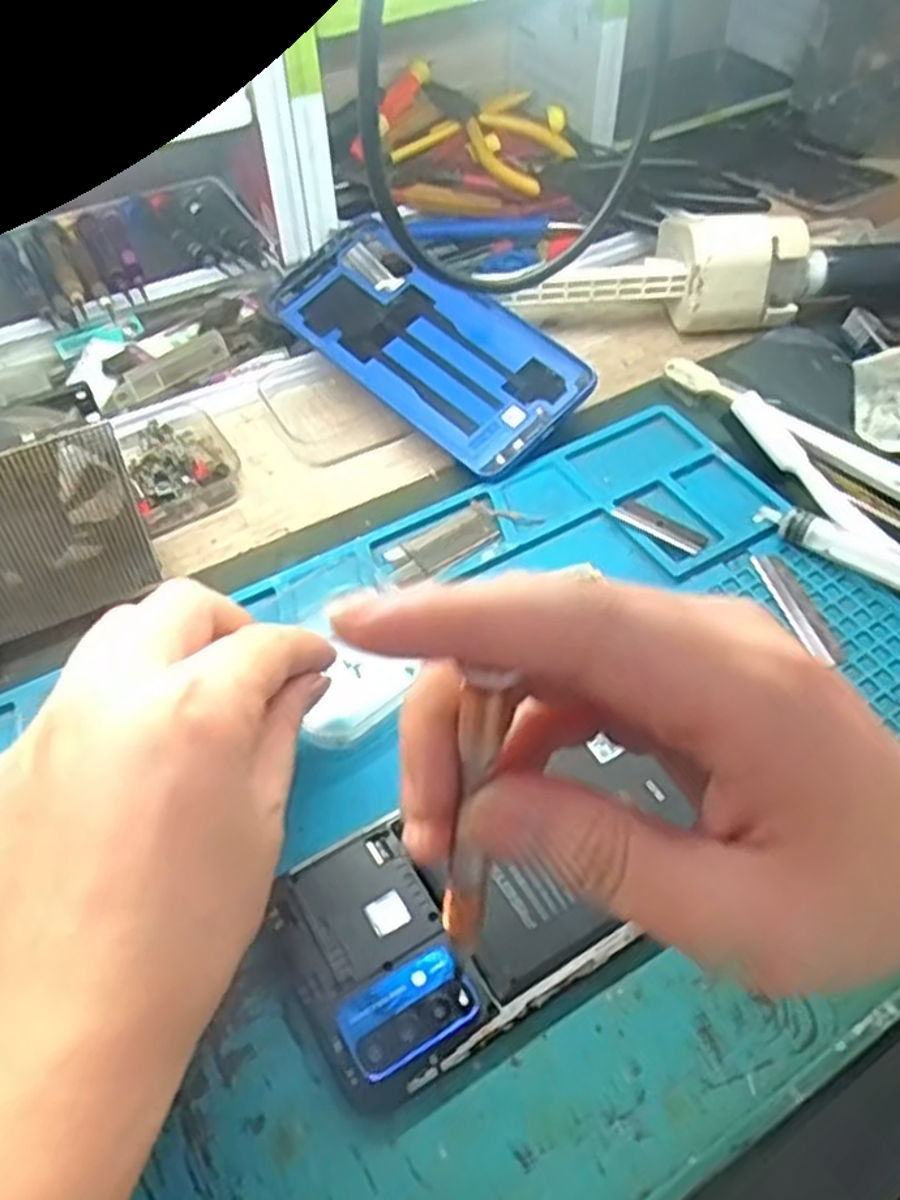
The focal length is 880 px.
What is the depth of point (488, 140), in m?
0.547
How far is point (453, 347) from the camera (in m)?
0.427
